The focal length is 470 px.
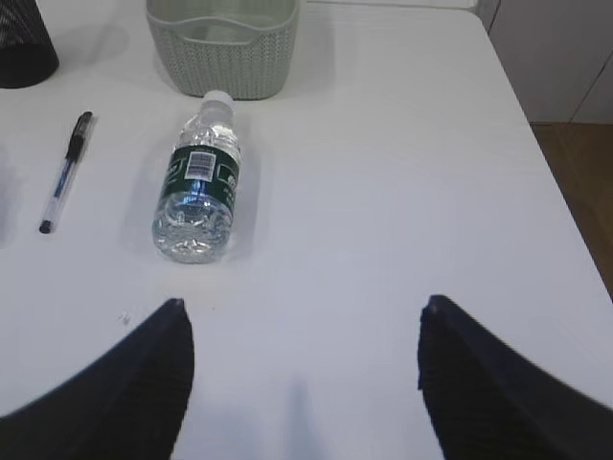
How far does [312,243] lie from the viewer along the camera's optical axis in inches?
16.13

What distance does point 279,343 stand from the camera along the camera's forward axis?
0.35 metres

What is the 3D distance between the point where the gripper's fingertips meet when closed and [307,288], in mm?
263

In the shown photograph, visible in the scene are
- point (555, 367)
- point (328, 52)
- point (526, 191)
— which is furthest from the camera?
point (328, 52)

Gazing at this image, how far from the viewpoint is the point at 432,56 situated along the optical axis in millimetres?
603

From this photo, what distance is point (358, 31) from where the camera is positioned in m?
0.63

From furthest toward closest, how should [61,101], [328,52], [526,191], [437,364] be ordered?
[328,52] > [61,101] > [526,191] > [437,364]

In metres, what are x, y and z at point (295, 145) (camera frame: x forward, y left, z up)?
(0.488, 0.014, 0.069)

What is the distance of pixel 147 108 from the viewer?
1.681 ft

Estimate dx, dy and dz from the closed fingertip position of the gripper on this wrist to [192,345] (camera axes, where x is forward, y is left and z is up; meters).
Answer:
(-0.004, 0.028, -0.008)

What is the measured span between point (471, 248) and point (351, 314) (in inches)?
5.08

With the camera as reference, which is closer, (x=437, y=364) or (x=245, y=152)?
(x=437, y=364)

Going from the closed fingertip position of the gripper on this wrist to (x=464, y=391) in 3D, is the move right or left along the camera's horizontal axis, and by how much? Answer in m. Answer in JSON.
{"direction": "right", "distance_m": 0.031}

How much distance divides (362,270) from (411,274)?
0.04 m

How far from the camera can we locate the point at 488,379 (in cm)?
8.1

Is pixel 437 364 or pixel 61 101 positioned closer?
pixel 437 364

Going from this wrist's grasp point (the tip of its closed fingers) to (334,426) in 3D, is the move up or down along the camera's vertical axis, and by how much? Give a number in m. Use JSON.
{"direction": "down", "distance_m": 0.119}

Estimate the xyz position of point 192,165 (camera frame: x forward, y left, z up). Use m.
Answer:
(0.381, 0.094, 0.038)

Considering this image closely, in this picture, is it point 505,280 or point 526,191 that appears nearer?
point 505,280

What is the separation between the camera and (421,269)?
1.309 feet

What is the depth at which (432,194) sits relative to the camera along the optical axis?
454 mm

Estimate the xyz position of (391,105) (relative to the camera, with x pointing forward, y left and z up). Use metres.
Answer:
(0.535, -0.094, 0.120)

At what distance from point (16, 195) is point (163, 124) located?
152mm

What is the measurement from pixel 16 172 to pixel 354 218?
0.32m

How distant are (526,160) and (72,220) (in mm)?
442

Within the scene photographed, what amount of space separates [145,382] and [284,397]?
25.9 centimetres

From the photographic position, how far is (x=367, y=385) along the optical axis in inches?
13.21
